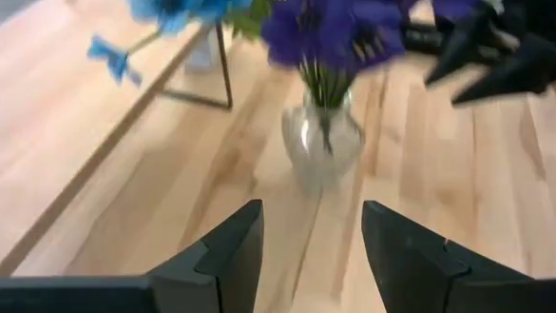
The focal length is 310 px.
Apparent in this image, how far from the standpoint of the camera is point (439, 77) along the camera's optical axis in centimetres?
29.8

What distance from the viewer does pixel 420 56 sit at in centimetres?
52.1

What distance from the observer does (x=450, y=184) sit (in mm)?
371

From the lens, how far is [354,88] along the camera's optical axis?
0.475 metres

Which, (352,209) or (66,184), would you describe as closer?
(66,184)

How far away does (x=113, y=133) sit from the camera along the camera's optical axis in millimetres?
235

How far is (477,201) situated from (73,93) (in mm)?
431

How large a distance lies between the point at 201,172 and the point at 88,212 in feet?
0.433

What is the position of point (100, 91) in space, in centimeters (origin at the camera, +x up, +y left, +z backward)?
(5.4, 14.8, -25.9)

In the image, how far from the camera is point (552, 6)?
0.245 metres

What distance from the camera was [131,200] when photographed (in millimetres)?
363

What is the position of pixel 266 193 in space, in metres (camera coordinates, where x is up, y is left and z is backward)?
(-0.044, 0.013, -0.366)

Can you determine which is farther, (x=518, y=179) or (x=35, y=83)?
(x=518, y=179)

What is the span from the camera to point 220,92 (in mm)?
472

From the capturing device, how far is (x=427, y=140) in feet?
1.352

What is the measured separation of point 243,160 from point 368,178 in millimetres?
158

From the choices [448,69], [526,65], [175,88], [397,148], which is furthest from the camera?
[175,88]

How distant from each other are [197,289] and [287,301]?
27.5cm

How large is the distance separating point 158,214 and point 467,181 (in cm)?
37.3

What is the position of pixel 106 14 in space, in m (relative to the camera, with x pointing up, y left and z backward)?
(0.150, 0.181, -0.330)

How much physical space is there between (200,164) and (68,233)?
0.160 meters

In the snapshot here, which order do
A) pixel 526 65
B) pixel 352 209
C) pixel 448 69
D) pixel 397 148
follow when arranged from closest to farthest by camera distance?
pixel 526 65 < pixel 448 69 < pixel 352 209 < pixel 397 148

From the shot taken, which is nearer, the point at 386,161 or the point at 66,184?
the point at 66,184
